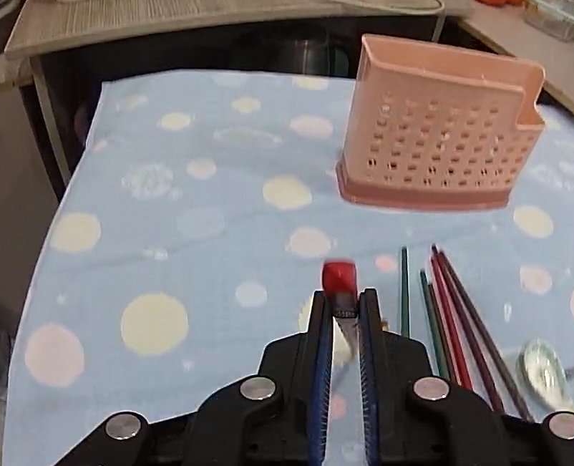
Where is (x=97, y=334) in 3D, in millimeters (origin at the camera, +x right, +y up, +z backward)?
(-143, -78, -304)

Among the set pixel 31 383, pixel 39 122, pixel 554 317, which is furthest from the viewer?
pixel 39 122

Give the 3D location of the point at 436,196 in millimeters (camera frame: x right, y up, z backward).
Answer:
(145, 35, -411)

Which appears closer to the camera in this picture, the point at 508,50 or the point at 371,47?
the point at 371,47

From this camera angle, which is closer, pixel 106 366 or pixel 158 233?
pixel 106 366

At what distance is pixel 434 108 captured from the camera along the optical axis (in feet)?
1.103

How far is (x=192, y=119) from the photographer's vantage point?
0.487 meters

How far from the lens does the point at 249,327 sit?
1.058ft

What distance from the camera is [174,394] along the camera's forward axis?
0.926 ft

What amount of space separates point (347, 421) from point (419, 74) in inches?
10.23

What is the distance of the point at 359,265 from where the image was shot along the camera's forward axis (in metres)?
0.368

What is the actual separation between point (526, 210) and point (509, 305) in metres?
0.140

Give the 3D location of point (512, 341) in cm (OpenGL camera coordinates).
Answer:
(18.1, -9.4, -32.1)

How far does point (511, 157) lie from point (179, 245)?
0.318m

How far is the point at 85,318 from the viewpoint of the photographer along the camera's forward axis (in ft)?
1.019

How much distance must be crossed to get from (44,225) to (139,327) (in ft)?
2.013

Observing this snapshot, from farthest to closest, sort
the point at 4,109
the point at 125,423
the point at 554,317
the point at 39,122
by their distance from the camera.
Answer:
the point at 39,122
the point at 4,109
the point at 554,317
the point at 125,423

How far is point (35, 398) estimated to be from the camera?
25.9cm

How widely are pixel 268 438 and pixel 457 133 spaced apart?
13.42 inches

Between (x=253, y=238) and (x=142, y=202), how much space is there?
11.3 cm

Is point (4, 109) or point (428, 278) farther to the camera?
point (4, 109)

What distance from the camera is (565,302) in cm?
34.8

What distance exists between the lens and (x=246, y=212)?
398mm
